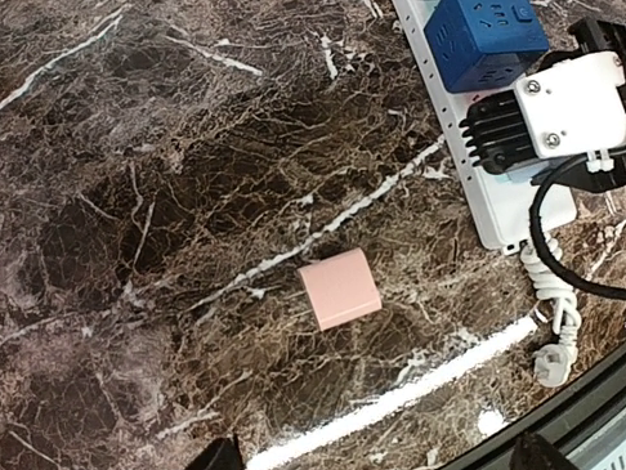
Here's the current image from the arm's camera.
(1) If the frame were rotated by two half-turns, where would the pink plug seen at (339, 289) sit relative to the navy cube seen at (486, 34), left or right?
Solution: left
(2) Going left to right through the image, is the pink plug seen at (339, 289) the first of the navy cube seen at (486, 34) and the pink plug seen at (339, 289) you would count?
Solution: yes
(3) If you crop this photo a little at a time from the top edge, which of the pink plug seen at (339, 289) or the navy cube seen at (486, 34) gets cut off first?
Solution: the navy cube
